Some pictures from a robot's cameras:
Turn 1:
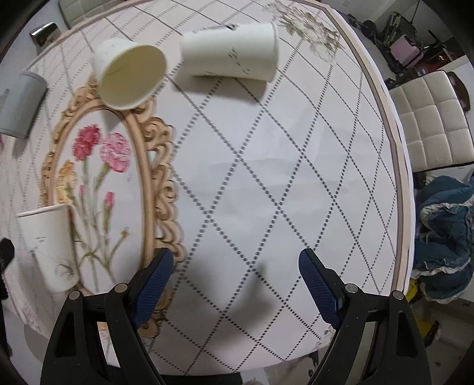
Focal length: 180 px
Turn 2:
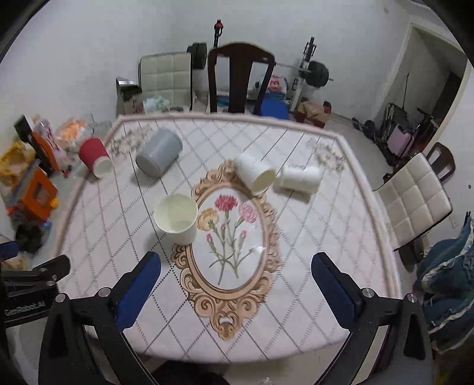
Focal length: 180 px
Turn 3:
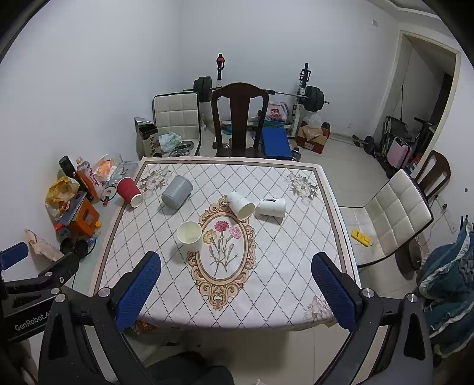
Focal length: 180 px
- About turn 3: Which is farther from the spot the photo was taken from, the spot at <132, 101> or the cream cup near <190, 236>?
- That's the spot at <132, 101>.
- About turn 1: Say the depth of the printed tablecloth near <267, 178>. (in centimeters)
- The depth is 17.3cm.
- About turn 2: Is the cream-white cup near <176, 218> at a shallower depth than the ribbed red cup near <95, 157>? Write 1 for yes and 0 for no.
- 1
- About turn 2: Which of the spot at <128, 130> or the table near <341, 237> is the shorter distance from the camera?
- The table near <341, 237>, it seems.
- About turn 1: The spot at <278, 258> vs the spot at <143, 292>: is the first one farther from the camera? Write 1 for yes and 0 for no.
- 1
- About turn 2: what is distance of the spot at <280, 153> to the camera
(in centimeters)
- Its depth is about 51.8cm.
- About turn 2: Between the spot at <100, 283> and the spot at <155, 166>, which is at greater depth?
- The spot at <155, 166> is the more distant one.
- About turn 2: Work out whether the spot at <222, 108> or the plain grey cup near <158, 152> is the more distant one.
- Farther: the spot at <222, 108>
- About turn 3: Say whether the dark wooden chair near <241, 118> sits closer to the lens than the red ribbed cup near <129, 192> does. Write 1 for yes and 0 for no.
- 0
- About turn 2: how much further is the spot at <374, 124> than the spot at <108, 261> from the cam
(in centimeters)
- The spot at <374, 124> is 172.6cm farther back.
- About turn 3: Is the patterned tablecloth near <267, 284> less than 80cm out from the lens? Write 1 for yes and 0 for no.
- 1
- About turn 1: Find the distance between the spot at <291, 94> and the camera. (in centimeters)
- It's roughly 17.8cm from the lens.
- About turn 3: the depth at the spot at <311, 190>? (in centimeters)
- 74.0cm.
